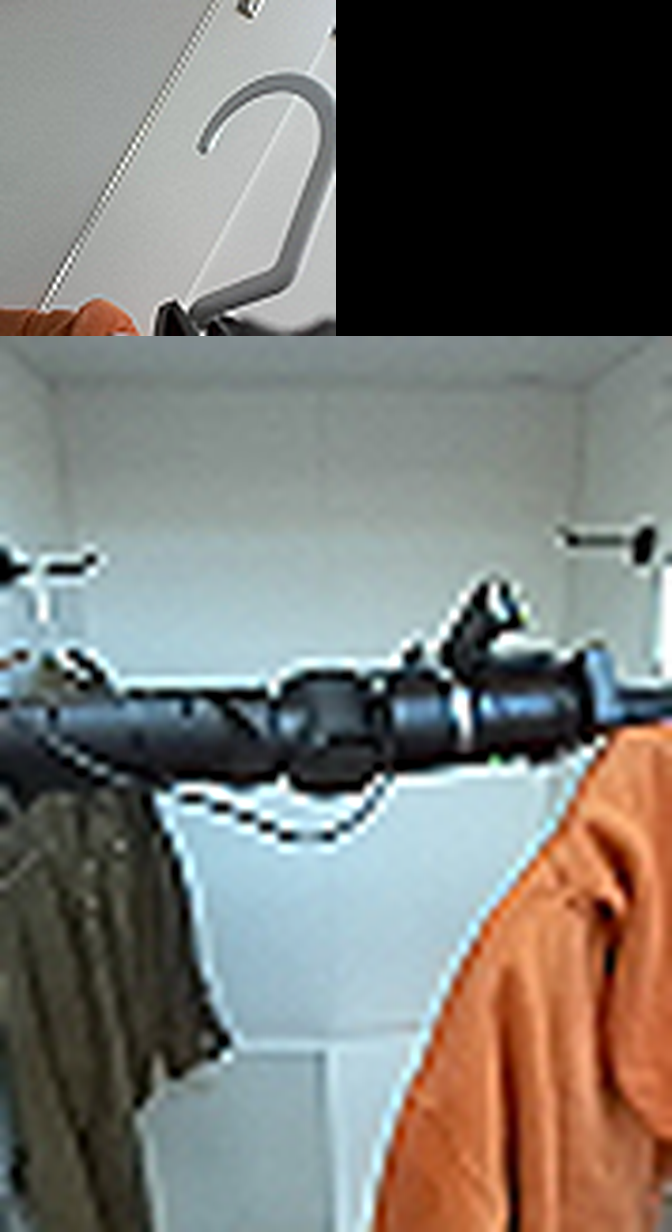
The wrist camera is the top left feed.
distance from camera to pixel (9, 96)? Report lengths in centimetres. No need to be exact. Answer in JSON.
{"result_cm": 34}
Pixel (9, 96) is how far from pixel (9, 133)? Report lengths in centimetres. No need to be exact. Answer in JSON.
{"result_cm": 4}
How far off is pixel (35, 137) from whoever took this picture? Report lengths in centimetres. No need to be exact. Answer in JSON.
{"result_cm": 35}
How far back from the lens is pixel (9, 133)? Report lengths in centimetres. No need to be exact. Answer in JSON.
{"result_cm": 34}
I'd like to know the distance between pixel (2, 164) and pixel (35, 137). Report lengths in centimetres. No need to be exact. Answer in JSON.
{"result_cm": 4}
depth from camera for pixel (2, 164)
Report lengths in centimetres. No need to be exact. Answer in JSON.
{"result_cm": 34}
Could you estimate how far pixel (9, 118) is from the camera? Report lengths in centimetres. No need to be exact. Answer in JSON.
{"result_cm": 34}
